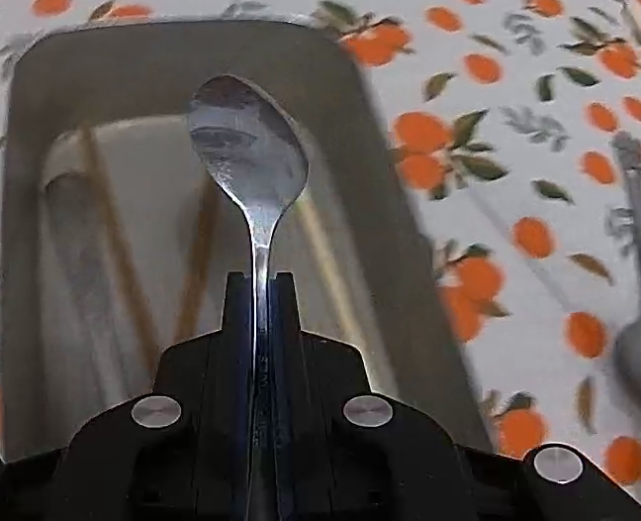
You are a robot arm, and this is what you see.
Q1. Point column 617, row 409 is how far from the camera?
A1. About 225 mm

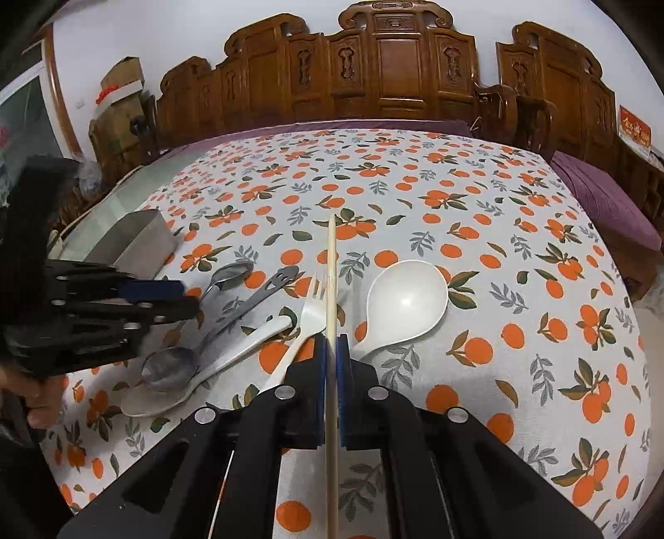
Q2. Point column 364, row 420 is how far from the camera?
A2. About 71 mm

